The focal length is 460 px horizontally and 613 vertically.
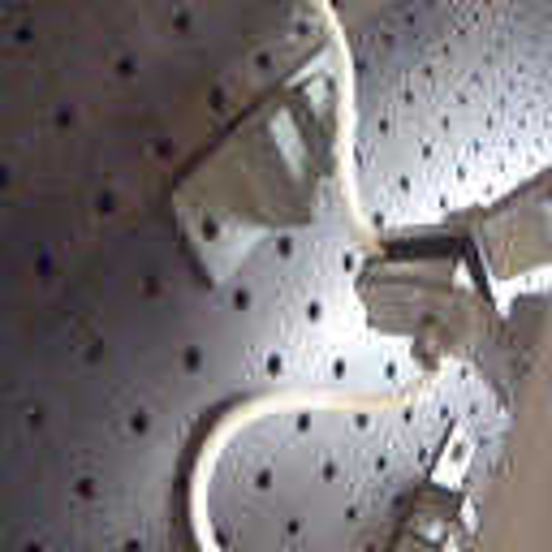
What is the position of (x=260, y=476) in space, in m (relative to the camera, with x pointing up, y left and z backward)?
(-0.061, 0.008, -0.181)

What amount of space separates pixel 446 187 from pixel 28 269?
0.690 feet

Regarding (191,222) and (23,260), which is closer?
(23,260)

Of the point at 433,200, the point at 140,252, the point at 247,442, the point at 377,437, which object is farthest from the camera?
the point at 433,200

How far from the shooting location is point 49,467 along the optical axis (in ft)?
0.409

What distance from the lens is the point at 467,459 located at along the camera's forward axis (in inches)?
9.93

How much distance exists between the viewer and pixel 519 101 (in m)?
0.306

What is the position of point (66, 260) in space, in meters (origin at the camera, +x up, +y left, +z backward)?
(0.004, 0.065, -0.128)

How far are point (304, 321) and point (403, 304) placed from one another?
0.067 m

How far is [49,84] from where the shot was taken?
0.122 metres

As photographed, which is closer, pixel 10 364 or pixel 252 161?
pixel 10 364

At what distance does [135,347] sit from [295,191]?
0.064 m

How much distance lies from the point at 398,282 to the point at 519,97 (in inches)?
10.39

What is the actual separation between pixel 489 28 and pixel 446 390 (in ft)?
0.626

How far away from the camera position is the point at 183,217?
14.7 cm

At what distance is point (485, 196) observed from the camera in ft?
0.885

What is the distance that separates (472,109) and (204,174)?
0.189 meters

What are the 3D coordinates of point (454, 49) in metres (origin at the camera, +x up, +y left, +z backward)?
(0.105, -0.106, -0.249)

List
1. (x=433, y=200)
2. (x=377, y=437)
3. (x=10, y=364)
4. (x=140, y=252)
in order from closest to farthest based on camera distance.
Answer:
(x=10, y=364), (x=140, y=252), (x=377, y=437), (x=433, y=200)

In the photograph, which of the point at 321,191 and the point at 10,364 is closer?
the point at 10,364

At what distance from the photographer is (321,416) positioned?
189 millimetres

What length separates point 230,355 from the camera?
163 mm

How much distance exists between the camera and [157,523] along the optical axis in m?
0.146
